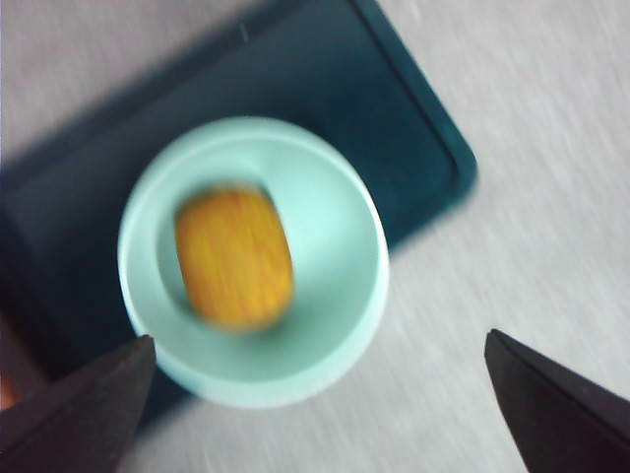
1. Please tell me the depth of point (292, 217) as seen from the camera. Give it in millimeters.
262
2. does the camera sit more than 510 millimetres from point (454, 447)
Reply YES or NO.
NO
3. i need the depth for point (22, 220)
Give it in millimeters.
253
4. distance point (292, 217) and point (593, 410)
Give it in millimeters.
197
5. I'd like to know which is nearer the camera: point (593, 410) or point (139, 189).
point (593, 410)
